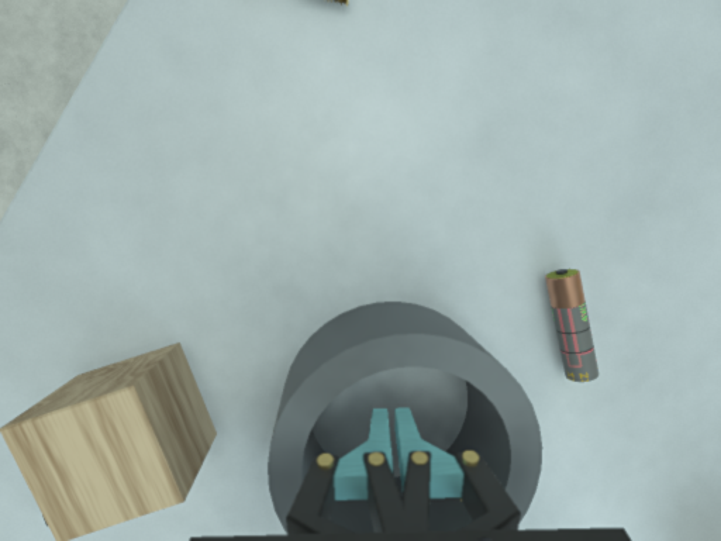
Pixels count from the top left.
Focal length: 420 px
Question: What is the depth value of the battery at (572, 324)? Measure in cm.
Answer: 18.3cm

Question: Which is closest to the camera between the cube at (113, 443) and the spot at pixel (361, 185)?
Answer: The cube at (113, 443)

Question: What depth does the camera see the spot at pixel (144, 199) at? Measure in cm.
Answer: 17.4cm

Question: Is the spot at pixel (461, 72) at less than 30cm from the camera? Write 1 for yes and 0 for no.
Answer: 1

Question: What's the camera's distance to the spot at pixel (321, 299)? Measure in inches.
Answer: 7.4in

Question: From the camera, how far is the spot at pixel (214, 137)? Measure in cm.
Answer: 17.3cm

